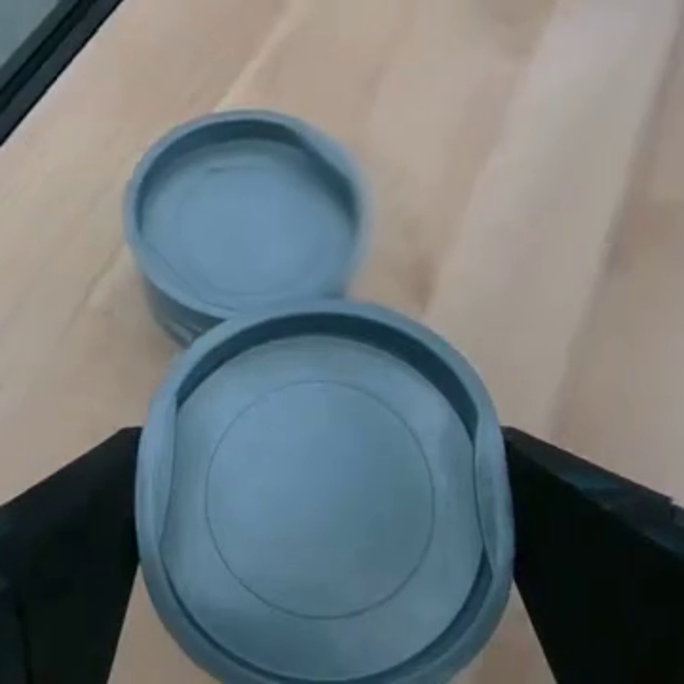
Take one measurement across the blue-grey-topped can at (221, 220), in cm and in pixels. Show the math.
Real size ≈ 6.2 cm
Edge pixels: (131, 248), (357, 180)
Size in pixels = sqrt((357 - 131)^2 + (248 - 180)^2) = 236 px
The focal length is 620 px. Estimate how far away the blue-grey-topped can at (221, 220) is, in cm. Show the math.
Distance from the camera = focal length * real size / size in pixels = 620 * 6.2 / 236 = 16.3 cm
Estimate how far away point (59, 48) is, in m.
0.23
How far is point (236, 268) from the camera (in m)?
0.16
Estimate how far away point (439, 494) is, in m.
0.10
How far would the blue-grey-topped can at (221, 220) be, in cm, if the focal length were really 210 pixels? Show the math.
Distance from the camera = focal length * real size / size in pixels = 210 * 6.2 / 236 = 5.5 cm
